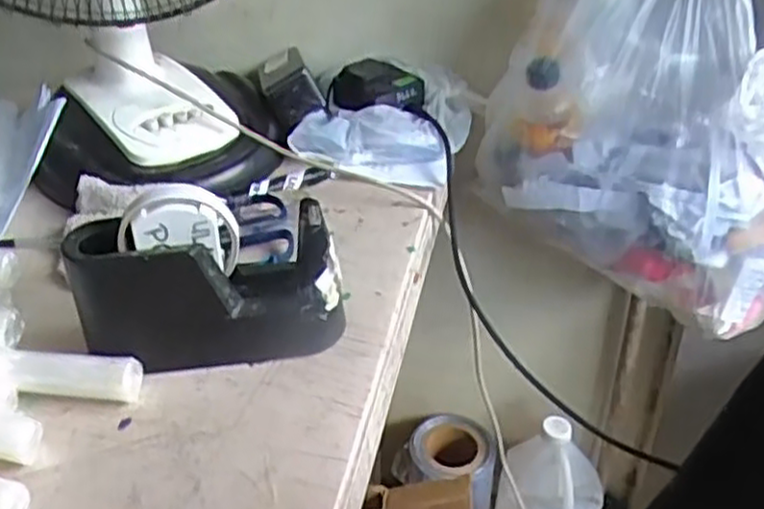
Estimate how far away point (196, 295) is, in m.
0.515
